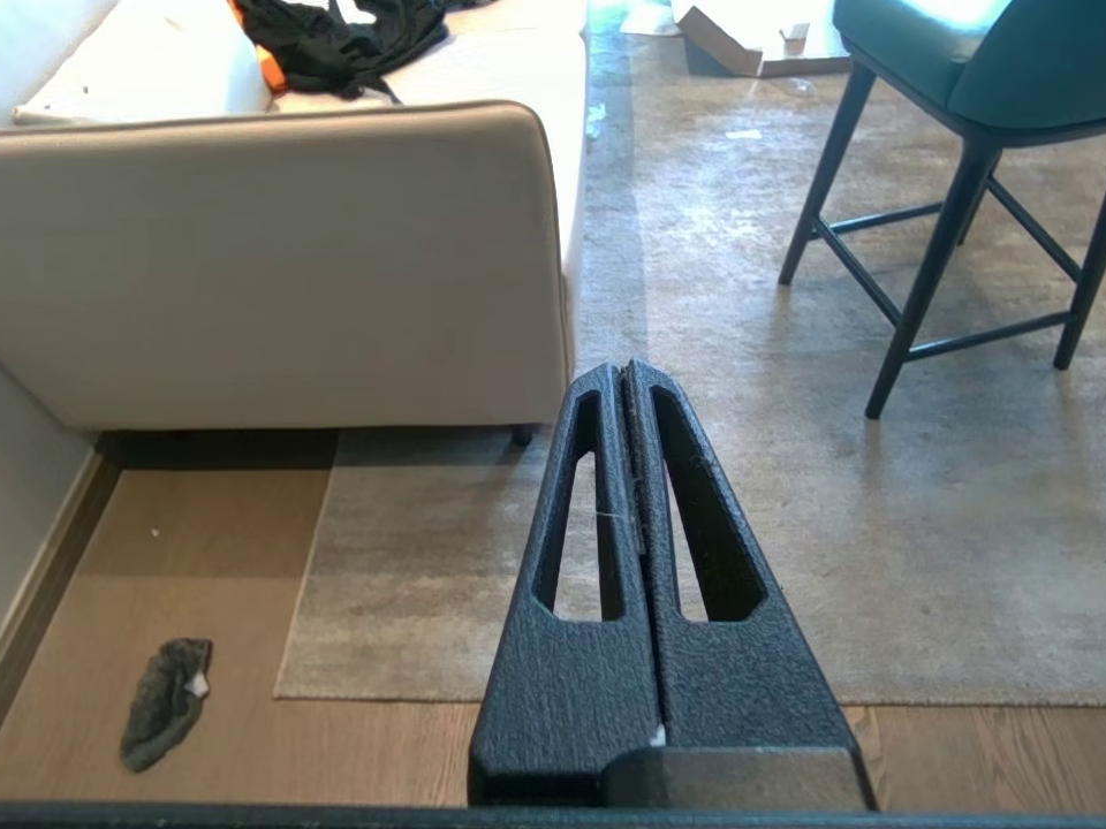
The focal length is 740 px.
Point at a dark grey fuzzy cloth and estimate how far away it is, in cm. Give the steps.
Pixel: (168, 706)
Edges: (136, 694), (198, 715)
Apparent size = √((198 − 136)² + (715 − 694)²) = 65 px
Physical size ≈ 9.8 cm
Depth = focal length × physical size / apparent size = 740 × 9.8 / 65 = 111.6 cm
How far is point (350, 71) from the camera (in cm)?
127.8
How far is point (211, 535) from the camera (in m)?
1.255
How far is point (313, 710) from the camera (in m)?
1.067
